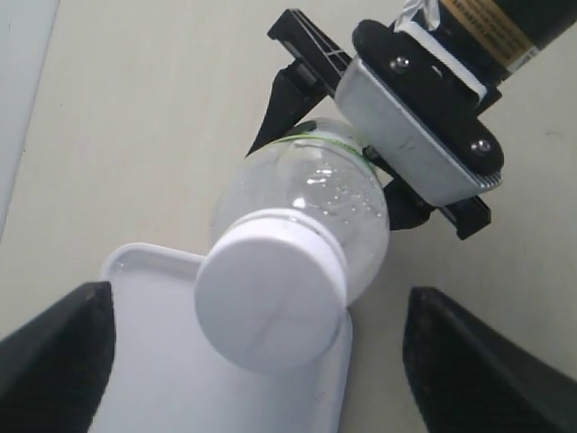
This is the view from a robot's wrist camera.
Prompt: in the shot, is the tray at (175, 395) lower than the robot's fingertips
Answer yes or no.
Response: Yes.

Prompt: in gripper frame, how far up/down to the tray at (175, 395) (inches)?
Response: The gripper should go 7.4 inches down.

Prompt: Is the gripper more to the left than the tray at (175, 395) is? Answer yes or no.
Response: No.

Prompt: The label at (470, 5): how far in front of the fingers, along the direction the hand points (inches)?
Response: 5.4 inches ahead.

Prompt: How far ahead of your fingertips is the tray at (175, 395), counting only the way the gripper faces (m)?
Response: 0.177 meters or so.

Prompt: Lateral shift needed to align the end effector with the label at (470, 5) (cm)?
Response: 9.4 centimeters to the right, roughly.

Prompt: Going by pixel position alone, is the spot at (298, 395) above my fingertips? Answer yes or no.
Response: No.

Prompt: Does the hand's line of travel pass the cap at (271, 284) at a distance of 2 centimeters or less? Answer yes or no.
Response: Yes.

